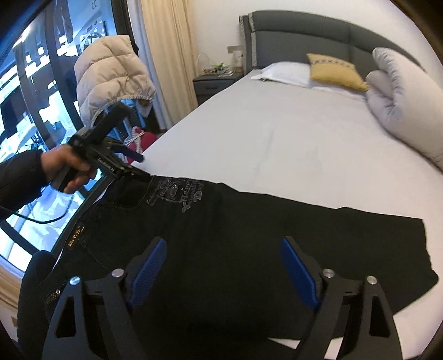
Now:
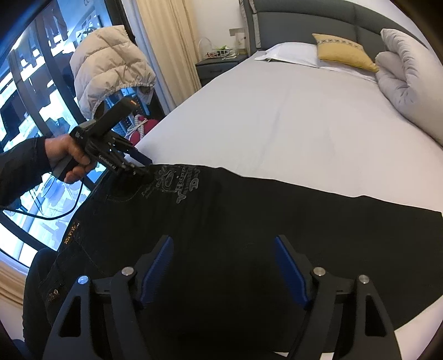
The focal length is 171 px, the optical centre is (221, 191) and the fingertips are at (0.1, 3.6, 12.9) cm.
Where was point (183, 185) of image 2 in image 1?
[188, 196]
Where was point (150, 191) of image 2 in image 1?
[154, 199]
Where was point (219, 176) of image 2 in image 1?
[220, 190]
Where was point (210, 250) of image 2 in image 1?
[212, 253]
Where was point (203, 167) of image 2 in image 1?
[206, 182]
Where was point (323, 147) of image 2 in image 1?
[311, 165]
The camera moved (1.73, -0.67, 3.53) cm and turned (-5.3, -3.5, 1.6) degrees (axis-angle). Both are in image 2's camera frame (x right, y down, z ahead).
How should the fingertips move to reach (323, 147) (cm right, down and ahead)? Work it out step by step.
In image 1: (311, 165)
Lens distortion: too large to triangulate
Depth by eye ≈ 26.6 cm
Right of the camera ≈ 18.6 cm
Down from the camera ≈ -8.1 cm
Offset = (right, down, depth) − fingertips = (18.6, -8.1, 26.6) − (0.1, 3.6, 12.9) = (18.5, -11.7, 13.7) cm
Between the fingers? no
